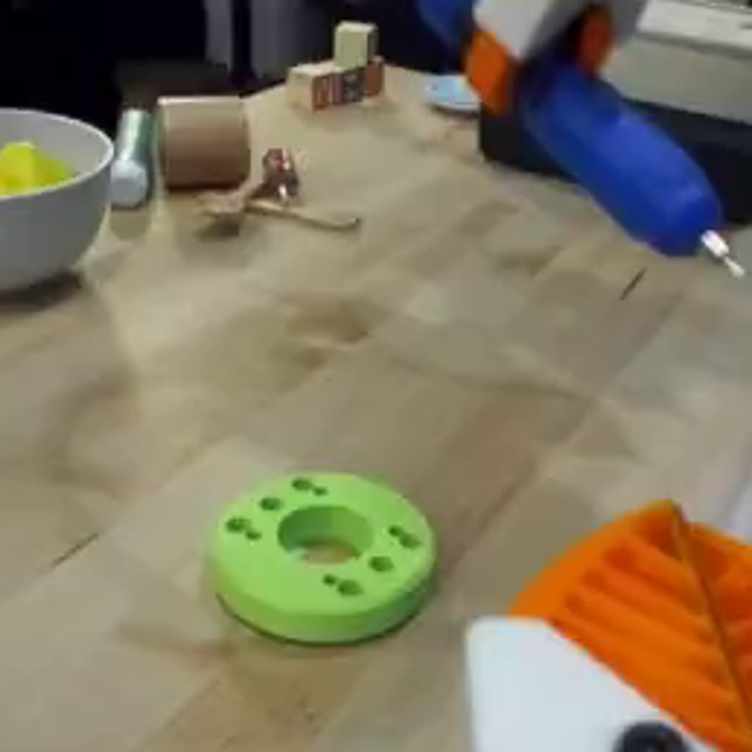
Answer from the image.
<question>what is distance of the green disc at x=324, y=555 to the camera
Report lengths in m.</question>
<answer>0.437 m</answer>
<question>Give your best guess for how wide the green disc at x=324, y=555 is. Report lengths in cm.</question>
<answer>8.5 cm</answer>
